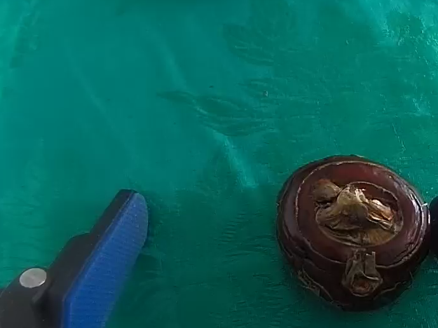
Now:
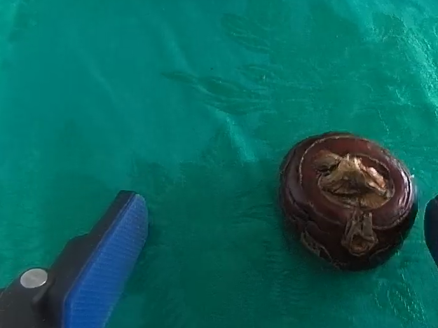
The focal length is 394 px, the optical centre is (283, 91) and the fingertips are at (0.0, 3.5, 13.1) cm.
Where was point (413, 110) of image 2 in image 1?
[432, 121]
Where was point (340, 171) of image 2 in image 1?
[339, 204]
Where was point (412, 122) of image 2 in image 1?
[431, 135]
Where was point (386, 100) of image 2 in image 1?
[401, 112]
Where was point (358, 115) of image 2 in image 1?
[370, 130]
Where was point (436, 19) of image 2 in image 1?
out of view
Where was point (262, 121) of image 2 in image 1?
[264, 142]
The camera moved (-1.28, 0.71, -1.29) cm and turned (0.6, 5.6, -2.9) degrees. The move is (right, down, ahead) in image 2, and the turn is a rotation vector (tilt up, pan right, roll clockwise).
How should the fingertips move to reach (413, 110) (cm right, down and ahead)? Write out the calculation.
Same point in image 1: (432, 121)
Lens distortion: small
Without the rotation = (432, 121) rotated by (-0.6, -5.6, 2.9) degrees = (388, 130)
Parallax in x = 388 - 413 = -25 px
Pixels from centre = 388 - 283 = 105 px
Depth = (focal length * move right - pixels from centre * move ahead) / parallax = (394 * (-1.28) - 105 * (-1.29)) / (-25) = (-504.32 - (-135.45)) / (-25) = -368.87 / (-25) = 14.8 cm
Right of the camera ~ 5.1 cm
Down from the camera ~ 0.7 cm
From the fingertips = (right, down, depth) - fingertips = (5.1, 0.7, 14.8) - (0.0, 3.5, 13.1) = (5.1, -2.8, 1.7) cm
Between the fingers? no
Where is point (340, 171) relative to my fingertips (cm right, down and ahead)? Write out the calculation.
Same point in image 1: (339, 204)
Lens distortion: small
Without the rotation = (339, 204) rotated by (-0.6, -5.6, 2.9) degrees = (294, 209)
Parallax in x = 294 - 340 = -46 px
Pixels from centre = 294 - 283 = 11 px
Depth = (focal length * move right - pixels from centre * move ahead) / parallax = (394 * (-1.28) - 11 * (-1.29)) / (-46) = (-504.32 - (-14.19)) / (-46) = -490.13 / (-46) = 10.7 cm
Right of the camera = (x - centre x) * depth / focal length = (340 - 283) * 10.7 / 394 = 1.5 cm
Down from the camera = (y - centre y) * depth / focal length = (171 - 91) * 10.7 / 394 = 2.2 cm
From the fingertips = (right, down, depth) - fingertips = (1.5, 2.2, 10.7) - (0.0, 3.5, 13.1) = (1.5, -1.3, -2.4) cm
Between the fingers? no
